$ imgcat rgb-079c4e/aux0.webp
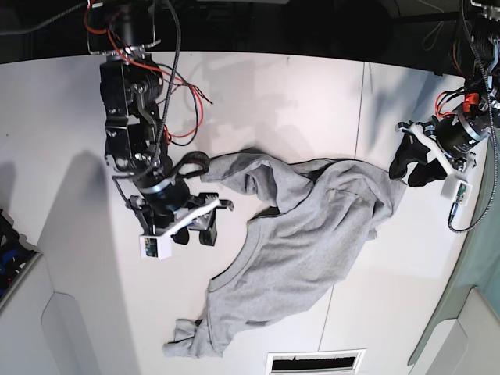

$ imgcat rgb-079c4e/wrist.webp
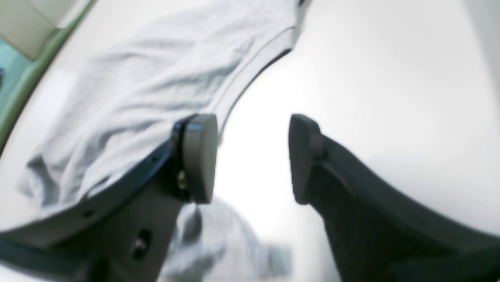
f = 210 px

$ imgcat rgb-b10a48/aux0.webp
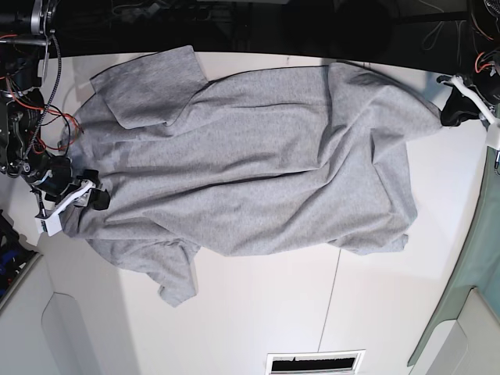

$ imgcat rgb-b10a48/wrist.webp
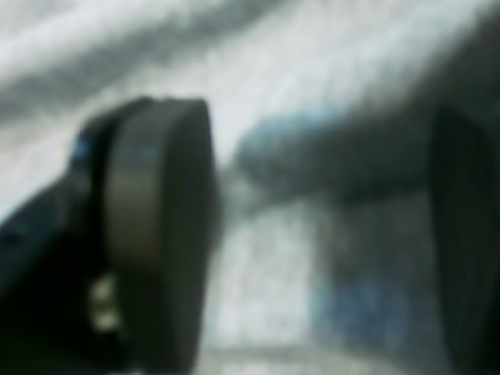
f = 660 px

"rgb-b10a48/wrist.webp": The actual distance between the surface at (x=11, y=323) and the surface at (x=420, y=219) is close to 80mm.
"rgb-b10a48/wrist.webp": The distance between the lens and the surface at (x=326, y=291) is 132mm.
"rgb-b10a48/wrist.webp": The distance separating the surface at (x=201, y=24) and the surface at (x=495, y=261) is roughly 82mm.
